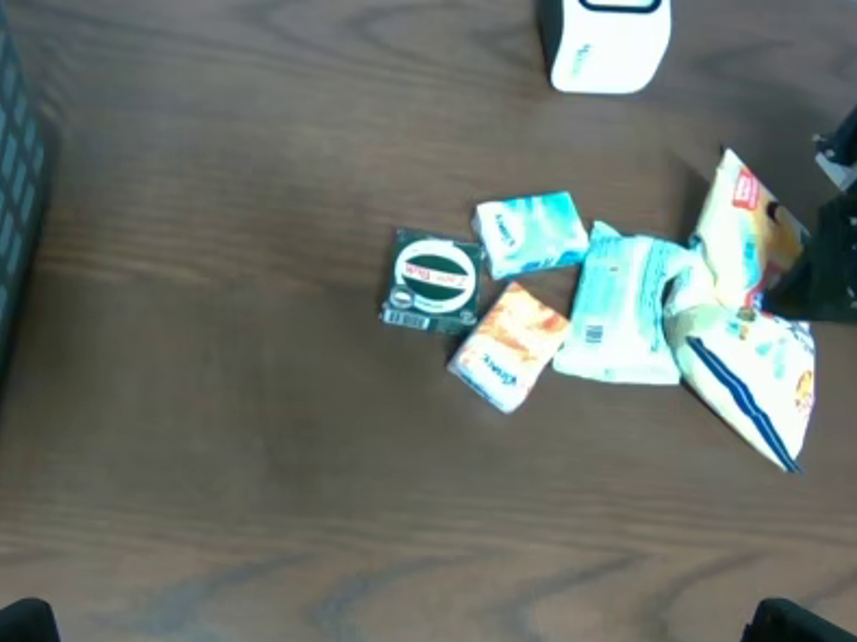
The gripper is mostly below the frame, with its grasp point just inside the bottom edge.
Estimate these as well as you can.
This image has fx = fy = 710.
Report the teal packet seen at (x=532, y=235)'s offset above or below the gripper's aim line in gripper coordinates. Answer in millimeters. Down 47 mm.
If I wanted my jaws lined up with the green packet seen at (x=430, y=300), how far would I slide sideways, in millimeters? Right 23 mm.
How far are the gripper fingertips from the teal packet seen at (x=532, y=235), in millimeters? 435 mm.
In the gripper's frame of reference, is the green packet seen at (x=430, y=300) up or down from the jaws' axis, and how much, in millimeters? Down 82 mm.
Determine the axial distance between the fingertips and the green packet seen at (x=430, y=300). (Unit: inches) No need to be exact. 15 in.
